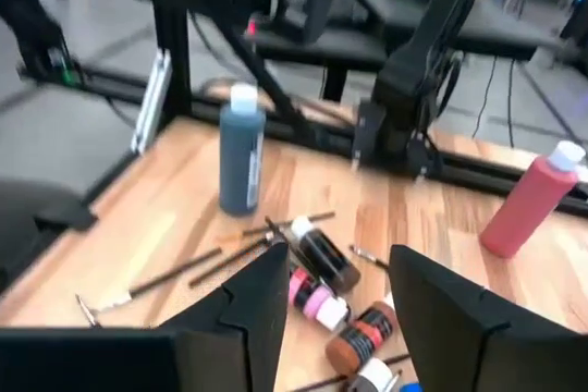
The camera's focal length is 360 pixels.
Question: how far left-right is the white-capped blue bottle at pixel (x=243, y=115) relative to the hand
(Unit: inches) Just the number. Use signs: + is right.
Answer: -3.0

Question: Would the gripper have to move left or right to meet the pink bottle at pixel (x=548, y=181)?
Answer: right

Question: Sideways, where's the round white cap at pixel (x=566, y=156) compared to the fingertips, in inches? Just the number. Count right as positive.
Answer: 10.7

Question: How far ahead along the tool axis is the round white cap at pixel (x=566, y=156) from the TCP, in inches? Just the number.
Answer: 11.0

Question: What forward advance puts the fingertips level with the pink bottle at pixel (x=548, y=181), in inches? Just the number.
Answer: 11.0

Question: Distance the end effector must still advance to come level with the white-capped blue bottle at pixel (x=243, y=115), in inches? Just the number.
Answer: 10.9

